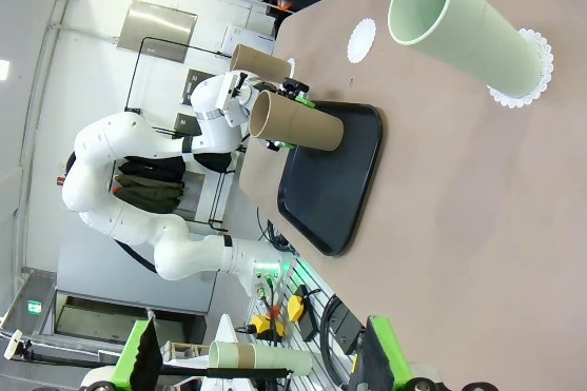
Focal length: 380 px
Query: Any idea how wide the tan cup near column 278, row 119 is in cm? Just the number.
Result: 7.1
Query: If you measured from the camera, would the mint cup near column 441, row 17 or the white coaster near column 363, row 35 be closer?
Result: mint cup
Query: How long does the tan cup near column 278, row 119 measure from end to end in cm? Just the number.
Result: 17.1
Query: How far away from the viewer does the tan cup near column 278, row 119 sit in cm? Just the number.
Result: 62.9
